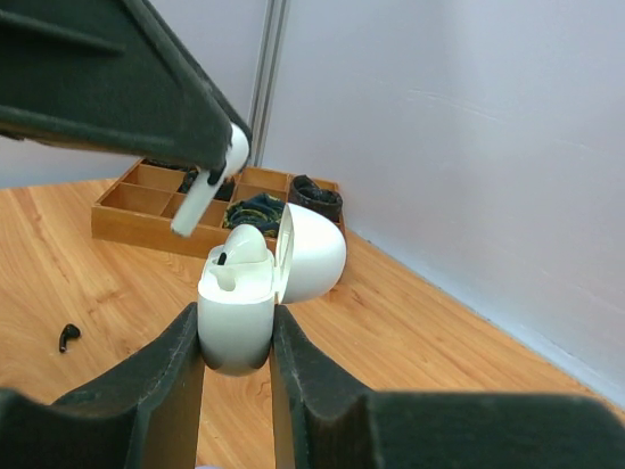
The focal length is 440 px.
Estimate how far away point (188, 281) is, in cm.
55.8
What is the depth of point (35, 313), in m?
0.462
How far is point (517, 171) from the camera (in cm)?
55.6
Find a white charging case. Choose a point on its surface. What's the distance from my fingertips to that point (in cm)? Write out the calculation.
Where the fingertips would meet: at (238, 314), depth ≈ 14.9 cm
White charging case: at (239, 293), depth ≈ 11.1 cm
Forward = object depth - fingertip depth = 11.1 - 14.9 = -3.8 cm
Right of the fingertips ≈ 0.2 cm
Down from the fingertips ≈ -1.0 cm
Distance = √(forward² + right² + down²) = √((-3.8)² + 0.2² + (-1.0)²) = 3.9 cm
